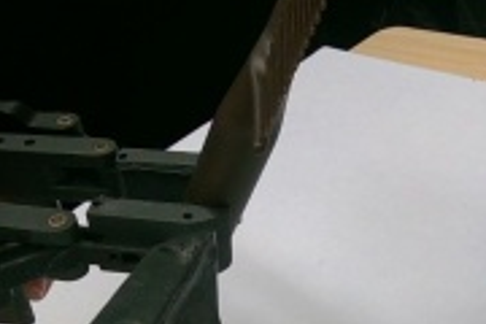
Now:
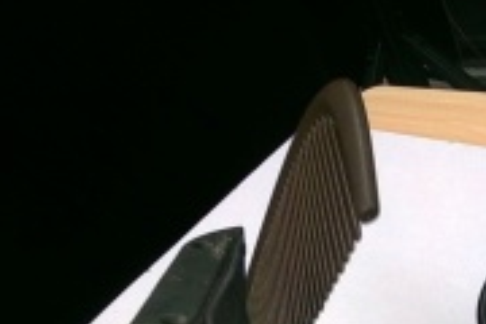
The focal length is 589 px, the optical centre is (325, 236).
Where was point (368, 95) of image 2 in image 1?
[384, 34]
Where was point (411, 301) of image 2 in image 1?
[427, 217]
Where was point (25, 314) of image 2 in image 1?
out of view
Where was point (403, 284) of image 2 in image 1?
[419, 202]
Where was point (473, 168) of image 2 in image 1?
out of view
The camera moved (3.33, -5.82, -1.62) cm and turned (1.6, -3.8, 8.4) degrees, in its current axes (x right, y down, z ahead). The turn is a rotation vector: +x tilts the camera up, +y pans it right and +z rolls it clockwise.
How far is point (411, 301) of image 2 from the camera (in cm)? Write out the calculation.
Match in image 1: (427, 217)
Lens distortion: small
Corrected for the turn = (427, 217) rotated by (-1.6, 3.8, -8.4) degrees = (465, 215)
Parallax in y = 215 - 301 = -86 px
Pixels from centre = 215 - 236 = -21 px
Depth = (focal length * move down - pixels from centre * move ahead) / parallax = (589 * (-5.82) - (-21) * (-1.62)) / (-86) = (-3427.98 - 34.02) / (-86) = -3462 / (-86) = 40.3 cm
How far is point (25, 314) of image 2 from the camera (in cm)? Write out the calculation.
Match in image 1: out of view, so can't triangulate
Estimated depth ≈ 118.4 cm
